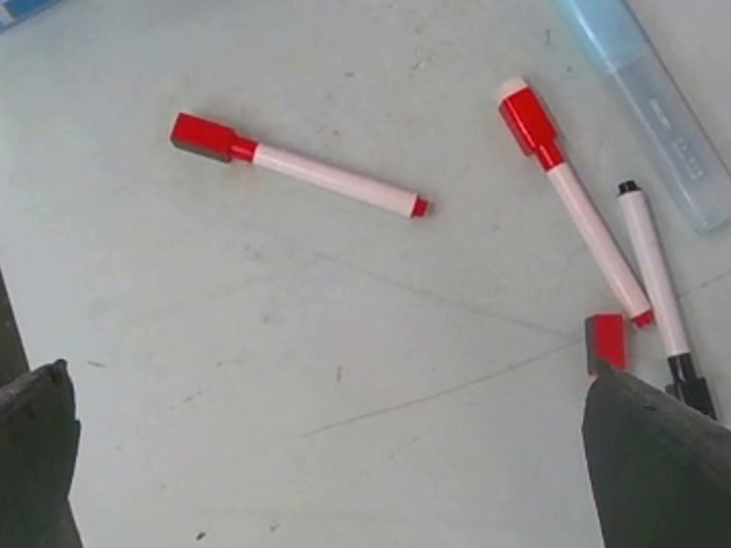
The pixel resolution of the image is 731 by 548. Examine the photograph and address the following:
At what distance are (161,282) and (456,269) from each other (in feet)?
0.387

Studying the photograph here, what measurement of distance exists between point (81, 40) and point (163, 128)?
53 millimetres

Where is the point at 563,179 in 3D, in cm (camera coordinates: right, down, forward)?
(7.8, -3.7, 35.4)

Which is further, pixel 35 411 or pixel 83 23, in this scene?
pixel 83 23

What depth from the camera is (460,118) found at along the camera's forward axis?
1.203 feet

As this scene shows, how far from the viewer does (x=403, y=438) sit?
1.129 ft

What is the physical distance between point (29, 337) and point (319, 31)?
17.2 cm

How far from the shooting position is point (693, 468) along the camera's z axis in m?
0.104

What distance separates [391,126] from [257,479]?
0.496 feet

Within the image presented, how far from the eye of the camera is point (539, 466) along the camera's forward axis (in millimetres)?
344

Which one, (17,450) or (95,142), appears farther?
(95,142)

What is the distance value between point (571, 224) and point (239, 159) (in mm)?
136

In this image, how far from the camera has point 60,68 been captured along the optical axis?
0.365 m

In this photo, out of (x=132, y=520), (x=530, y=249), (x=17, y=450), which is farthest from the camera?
(x=530, y=249)

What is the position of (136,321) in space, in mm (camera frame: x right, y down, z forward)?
(-91, 19, 348)

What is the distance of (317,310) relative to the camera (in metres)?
0.351

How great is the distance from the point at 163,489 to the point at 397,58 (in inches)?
7.79

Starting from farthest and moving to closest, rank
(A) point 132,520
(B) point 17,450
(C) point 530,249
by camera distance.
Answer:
(C) point 530,249 > (A) point 132,520 > (B) point 17,450

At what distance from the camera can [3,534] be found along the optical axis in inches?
4.41

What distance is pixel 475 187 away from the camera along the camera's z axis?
0.362 m

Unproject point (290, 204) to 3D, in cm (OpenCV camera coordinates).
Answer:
(-3.1, -2.8, 35.8)

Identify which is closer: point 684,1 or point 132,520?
point 132,520

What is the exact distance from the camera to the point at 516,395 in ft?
1.142
